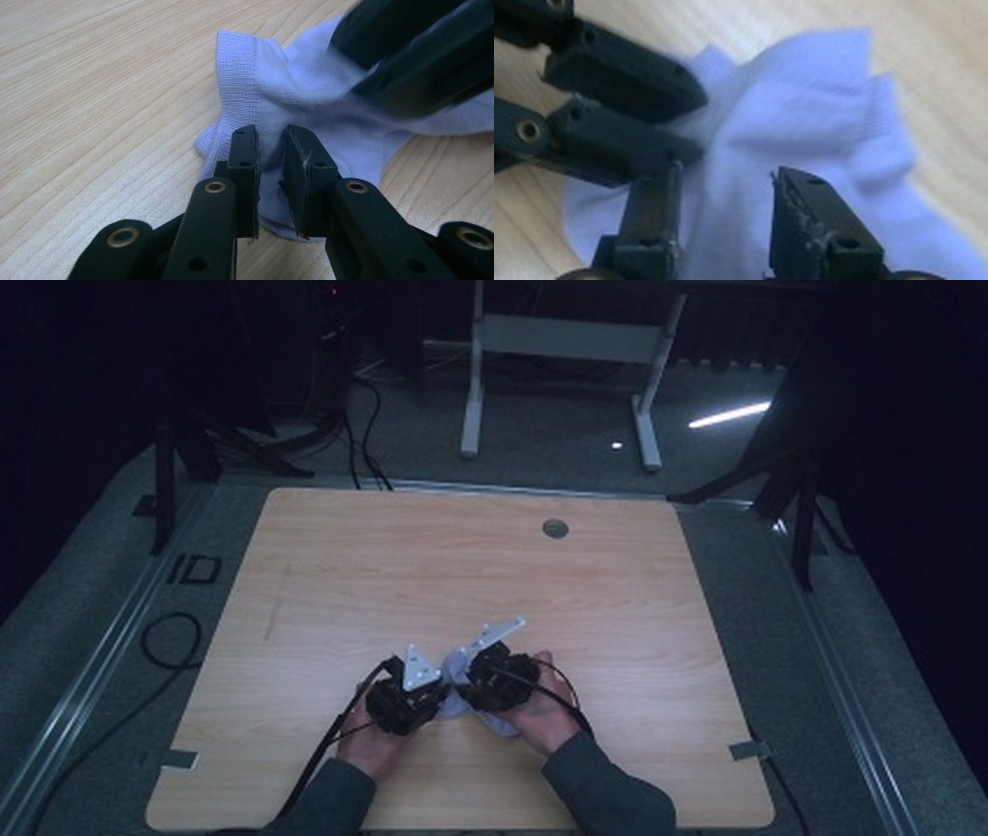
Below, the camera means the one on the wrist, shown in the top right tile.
| distance from camera to the sock at column 811, row 110 | 10.7 cm |
| farther from camera (the point at column 790, row 151 vs the point at column 984, row 24) | the point at column 984, row 24 |
| spatial distance the sock at column 811, row 110 to the point at column 717, row 247 | 3.8 cm |
| camera depth of the point at column 663, row 160 | 11.8 cm |
